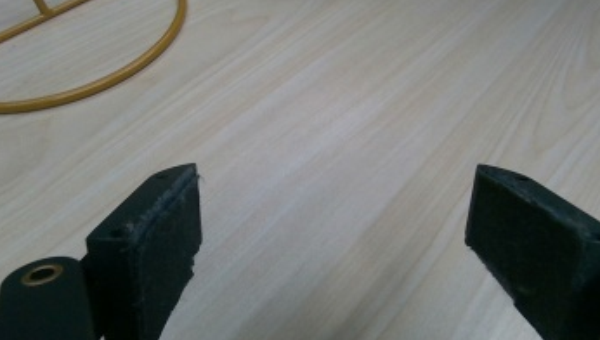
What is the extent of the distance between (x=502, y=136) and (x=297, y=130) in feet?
0.331

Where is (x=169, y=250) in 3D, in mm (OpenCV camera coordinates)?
(-27, 17, 78)

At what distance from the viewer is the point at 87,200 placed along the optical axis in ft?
0.522

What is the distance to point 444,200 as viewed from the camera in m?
0.163

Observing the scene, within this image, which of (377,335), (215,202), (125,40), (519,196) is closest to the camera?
(519,196)

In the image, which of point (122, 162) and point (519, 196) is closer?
point (519, 196)

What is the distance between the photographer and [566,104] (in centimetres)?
19.8

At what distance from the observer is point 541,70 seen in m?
0.213

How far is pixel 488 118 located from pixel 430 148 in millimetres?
39

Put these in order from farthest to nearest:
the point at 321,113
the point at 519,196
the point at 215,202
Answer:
the point at 321,113, the point at 215,202, the point at 519,196

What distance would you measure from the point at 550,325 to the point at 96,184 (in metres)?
0.166

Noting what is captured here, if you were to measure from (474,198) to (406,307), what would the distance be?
0.061m

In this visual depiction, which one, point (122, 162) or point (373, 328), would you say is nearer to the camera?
point (373, 328)

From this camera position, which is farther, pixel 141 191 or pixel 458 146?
pixel 458 146

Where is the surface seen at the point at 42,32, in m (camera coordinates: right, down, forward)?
(-0.152, -0.081, 0.220)

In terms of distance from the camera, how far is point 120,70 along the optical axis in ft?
0.654

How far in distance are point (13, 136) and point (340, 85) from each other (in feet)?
0.532

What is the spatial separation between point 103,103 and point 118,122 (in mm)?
17

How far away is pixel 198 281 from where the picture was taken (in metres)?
0.141

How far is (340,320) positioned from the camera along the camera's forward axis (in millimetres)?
134

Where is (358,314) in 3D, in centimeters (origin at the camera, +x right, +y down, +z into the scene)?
(2.1, 5.2, 13.5)

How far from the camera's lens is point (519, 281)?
0.265 feet

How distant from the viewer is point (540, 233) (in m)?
0.074
